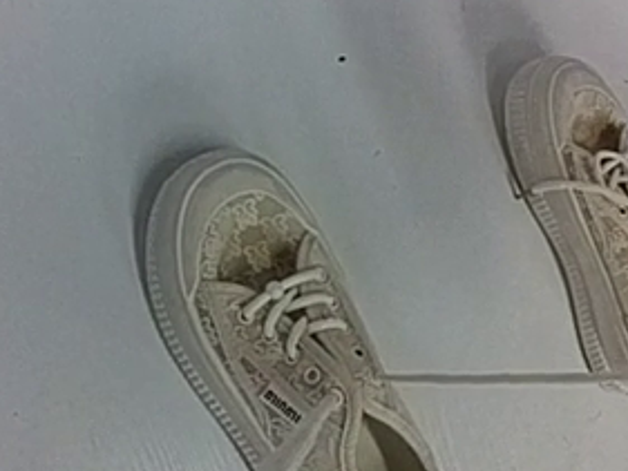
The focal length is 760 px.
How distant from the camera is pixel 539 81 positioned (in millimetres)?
500

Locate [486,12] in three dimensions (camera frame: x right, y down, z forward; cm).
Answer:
(13.1, -16.7, 54.7)

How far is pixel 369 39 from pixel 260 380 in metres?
0.250

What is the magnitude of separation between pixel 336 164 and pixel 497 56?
165mm

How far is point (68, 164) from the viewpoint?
409mm

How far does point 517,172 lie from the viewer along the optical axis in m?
0.519

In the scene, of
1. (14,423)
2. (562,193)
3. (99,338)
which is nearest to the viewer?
(14,423)

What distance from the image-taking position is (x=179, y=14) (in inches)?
17.78

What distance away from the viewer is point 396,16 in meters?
0.515

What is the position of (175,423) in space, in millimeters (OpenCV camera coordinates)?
(-75, 104, 405)

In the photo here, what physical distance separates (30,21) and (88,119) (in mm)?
71

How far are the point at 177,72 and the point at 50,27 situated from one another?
82 millimetres

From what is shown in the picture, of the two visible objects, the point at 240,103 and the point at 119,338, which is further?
the point at 240,103

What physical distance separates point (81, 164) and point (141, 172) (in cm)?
3.5

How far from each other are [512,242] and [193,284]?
0.242 metres

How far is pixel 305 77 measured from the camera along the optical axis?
0.477 meters

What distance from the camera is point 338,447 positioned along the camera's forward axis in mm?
366

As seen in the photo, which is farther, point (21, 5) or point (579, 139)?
point (579, 139)

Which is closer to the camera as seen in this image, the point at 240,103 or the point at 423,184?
the point at 240,103

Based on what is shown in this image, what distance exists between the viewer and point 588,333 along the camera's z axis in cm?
51.3

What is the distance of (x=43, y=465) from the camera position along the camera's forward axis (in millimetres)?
373

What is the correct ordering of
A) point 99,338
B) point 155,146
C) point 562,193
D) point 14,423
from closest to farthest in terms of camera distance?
point 14,423 → point 99,338 → point 155,146 → point 562,193

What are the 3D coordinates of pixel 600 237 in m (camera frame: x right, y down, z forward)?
(0.190, 0.004, 0.484)
